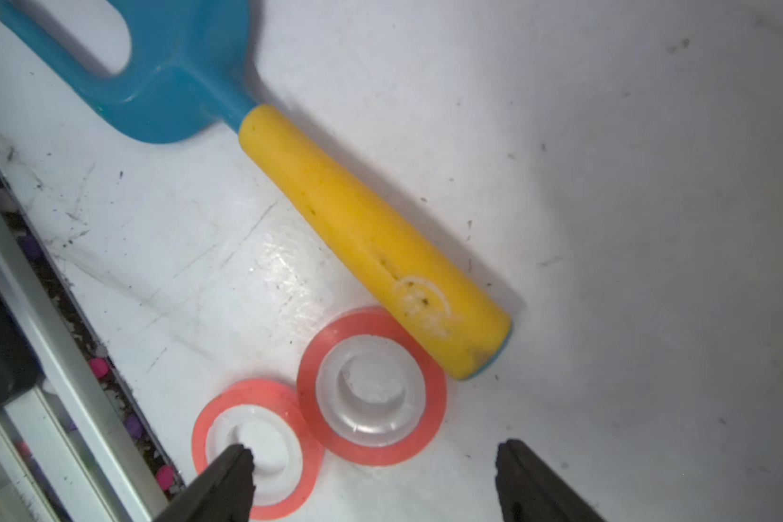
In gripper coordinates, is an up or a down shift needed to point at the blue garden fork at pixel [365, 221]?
up
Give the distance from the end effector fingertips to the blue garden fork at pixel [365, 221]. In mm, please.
approx. 66 mm
